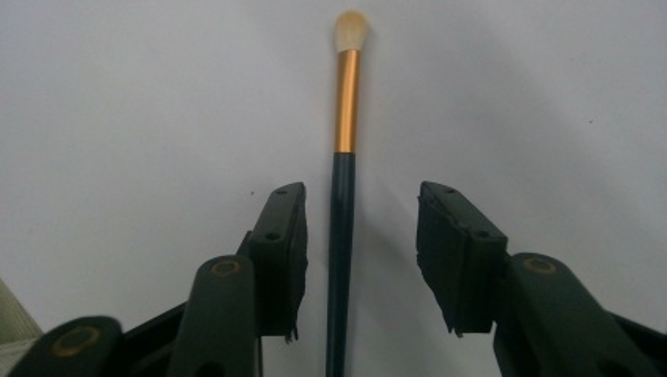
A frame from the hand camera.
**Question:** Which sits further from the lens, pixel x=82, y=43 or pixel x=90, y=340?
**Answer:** Pixel x=82, y=43.

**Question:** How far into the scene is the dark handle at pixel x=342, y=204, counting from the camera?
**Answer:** ~11.5 cm.

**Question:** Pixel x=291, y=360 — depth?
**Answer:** ~12.1 cm.

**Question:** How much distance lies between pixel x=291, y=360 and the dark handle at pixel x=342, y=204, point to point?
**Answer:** ~5.9 cm.

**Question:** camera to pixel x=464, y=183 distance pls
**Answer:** ~12.0 cm.

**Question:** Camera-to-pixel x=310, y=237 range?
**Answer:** ~12.1 cm.

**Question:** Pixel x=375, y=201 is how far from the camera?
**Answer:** ~12.1 cm.

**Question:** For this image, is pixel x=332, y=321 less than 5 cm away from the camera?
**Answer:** No.

